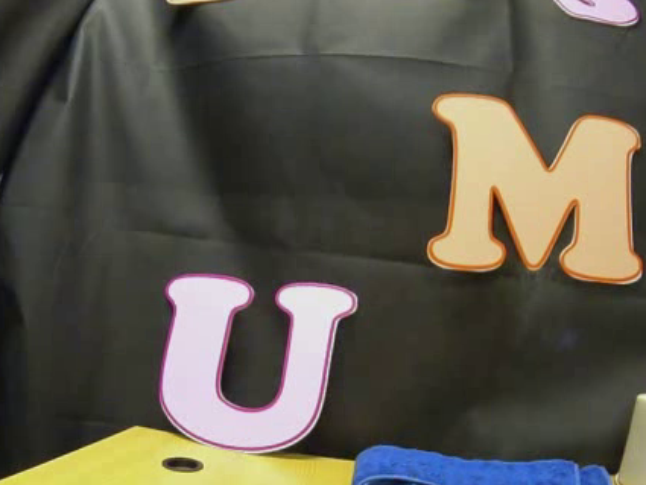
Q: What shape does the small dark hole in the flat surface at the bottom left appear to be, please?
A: It appears oval.
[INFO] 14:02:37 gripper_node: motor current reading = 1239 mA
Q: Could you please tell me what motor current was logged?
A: 1239 mA
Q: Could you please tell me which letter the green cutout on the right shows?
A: The cutout on the right is actually orange rather than green, and it shows the letter M.
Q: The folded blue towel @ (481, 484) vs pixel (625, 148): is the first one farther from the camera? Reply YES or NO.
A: NO
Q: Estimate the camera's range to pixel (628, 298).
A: 28.0 inches
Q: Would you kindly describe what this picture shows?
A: A pale purple letter U and an orange letter M stand out against a dark, creased backdrop, with a yellow surface and a blue towel along the bottom.
